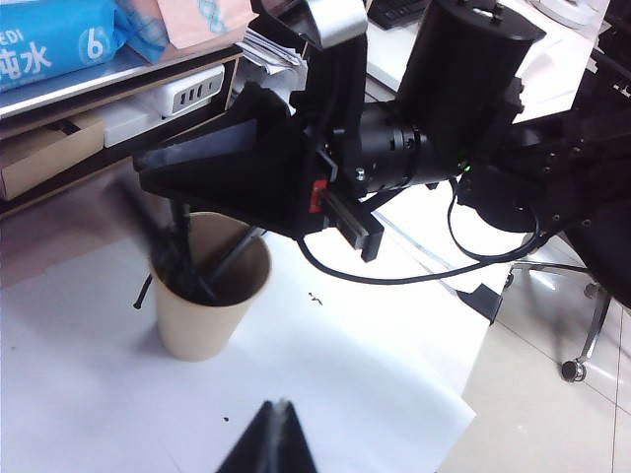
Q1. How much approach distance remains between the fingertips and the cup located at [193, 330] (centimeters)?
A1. 16 cm.

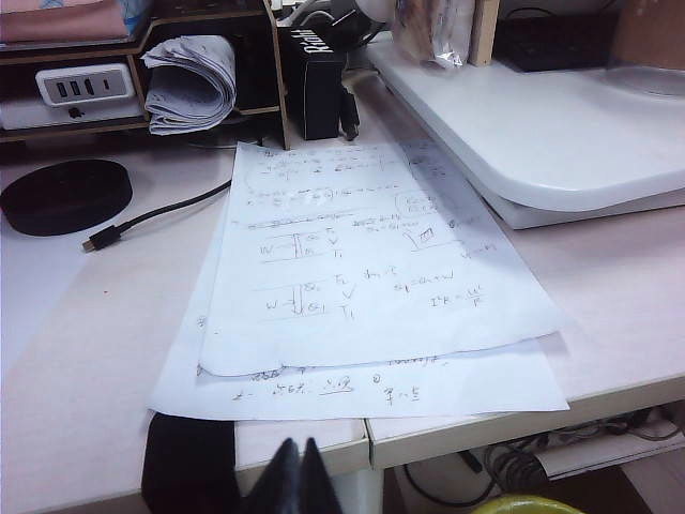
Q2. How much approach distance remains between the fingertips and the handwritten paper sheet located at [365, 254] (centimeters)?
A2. 24 cm.

